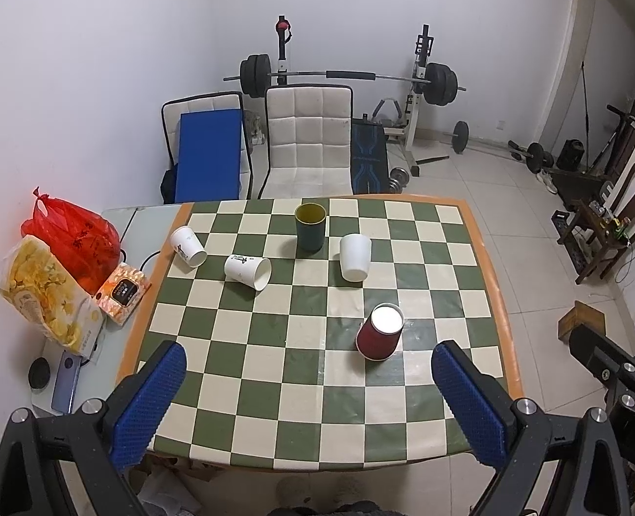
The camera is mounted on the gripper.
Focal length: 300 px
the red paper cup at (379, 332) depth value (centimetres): 49
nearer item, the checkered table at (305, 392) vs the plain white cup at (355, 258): checkered table
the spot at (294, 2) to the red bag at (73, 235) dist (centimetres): 208
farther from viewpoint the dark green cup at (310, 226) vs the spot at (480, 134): spot at (480, 134)
